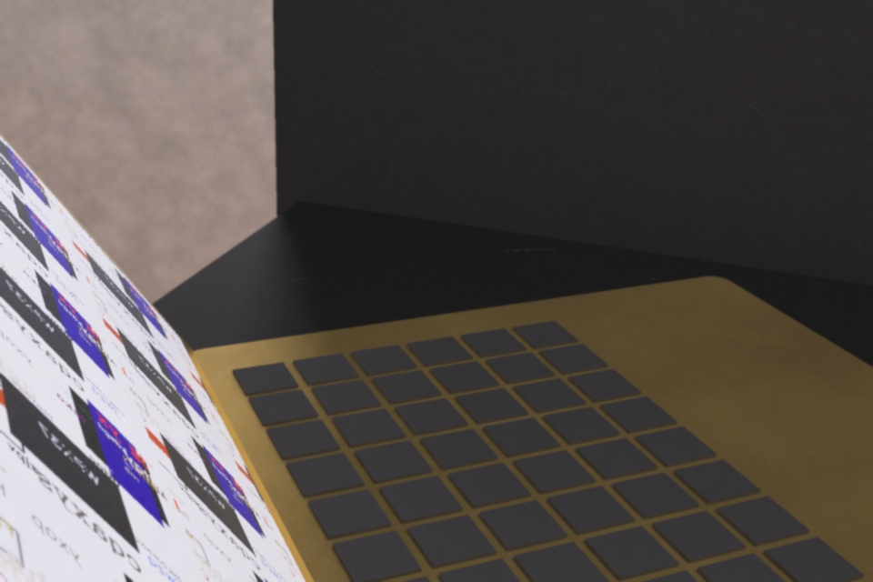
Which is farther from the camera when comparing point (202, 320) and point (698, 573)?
point (202, 320)

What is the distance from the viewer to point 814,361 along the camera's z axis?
0.375m

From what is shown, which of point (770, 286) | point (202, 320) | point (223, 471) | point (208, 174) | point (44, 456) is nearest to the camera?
point (44, 456)

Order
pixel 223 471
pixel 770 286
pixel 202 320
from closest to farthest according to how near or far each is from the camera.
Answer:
pixel 223 471, pixel 202 320, pixel 770 286

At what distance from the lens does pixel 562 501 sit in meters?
0.294

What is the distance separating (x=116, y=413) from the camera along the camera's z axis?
0.645 ft

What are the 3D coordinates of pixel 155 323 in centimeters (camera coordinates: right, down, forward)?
(-7.9, 0.9, 32.8)

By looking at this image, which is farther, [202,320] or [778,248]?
[778,248]

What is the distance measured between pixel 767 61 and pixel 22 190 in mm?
293

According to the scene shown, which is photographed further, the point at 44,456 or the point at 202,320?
the point at 202,320

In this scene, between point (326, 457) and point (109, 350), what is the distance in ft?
0.297

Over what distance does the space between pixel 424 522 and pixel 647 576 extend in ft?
0.180

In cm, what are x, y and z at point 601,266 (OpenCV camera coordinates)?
(6.8, -1.0, 47.8)

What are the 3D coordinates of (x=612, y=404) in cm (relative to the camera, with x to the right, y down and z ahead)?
(5.2, 3.3, 34.2)

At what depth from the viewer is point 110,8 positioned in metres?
2.203

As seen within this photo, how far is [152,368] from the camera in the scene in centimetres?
26.5

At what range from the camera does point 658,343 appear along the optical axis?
38.4 cm

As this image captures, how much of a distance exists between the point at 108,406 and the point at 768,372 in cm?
23.4

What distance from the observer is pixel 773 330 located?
1.301 feet

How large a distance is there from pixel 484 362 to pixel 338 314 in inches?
3.10

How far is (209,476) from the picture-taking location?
0.768ft

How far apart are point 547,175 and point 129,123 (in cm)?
192.7

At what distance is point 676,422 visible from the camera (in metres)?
0.334
